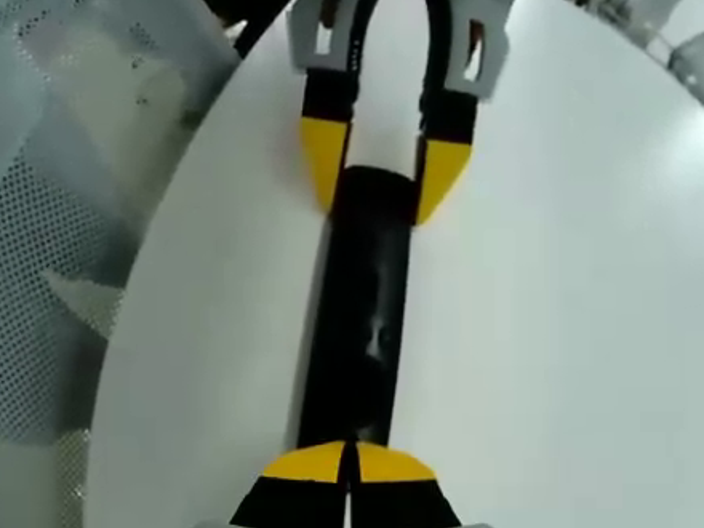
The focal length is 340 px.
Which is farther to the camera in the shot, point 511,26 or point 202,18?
point 511,26

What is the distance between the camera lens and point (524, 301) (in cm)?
16.5

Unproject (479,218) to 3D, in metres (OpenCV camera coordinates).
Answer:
(0.071, -0.026, 0.179)

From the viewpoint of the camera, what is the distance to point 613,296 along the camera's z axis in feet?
0.57

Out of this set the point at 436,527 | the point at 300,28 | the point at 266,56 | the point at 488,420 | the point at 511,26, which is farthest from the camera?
the point at 511,26

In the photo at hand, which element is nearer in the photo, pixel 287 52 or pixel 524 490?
pixel 524 490

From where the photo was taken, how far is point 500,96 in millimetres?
222

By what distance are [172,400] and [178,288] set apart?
0.05 metres

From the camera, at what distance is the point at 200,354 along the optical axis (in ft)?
0.46

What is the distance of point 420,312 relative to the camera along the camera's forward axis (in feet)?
0.52

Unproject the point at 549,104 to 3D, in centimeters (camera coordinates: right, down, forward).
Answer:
(16.9, -13.8, 23.0)

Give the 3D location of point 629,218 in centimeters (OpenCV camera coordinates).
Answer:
(21.9, -3.9, 19.9)

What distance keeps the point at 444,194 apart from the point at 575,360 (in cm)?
12.0

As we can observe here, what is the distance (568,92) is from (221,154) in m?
0.31

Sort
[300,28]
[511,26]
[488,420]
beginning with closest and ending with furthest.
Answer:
[300,28] → [488,420] → [511,26]

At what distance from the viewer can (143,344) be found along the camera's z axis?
0.14 metres

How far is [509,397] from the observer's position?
0.15 meters

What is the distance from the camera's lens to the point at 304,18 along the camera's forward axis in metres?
0.11

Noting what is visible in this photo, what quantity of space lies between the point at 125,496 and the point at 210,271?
126 mm

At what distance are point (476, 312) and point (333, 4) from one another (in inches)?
6.22

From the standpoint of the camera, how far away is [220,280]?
0.497 ft

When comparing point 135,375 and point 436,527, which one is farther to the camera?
point 135,375
